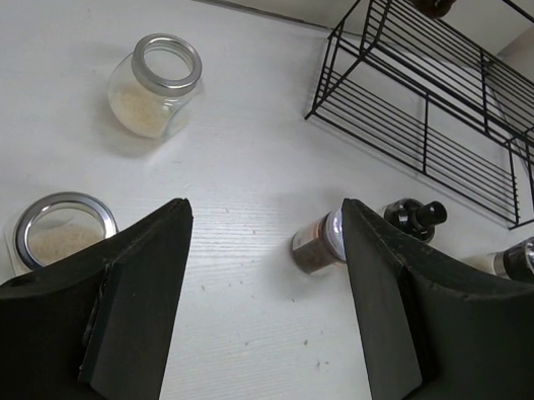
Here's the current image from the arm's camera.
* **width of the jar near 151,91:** 0.081 m
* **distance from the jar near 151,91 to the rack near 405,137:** 0.443 m
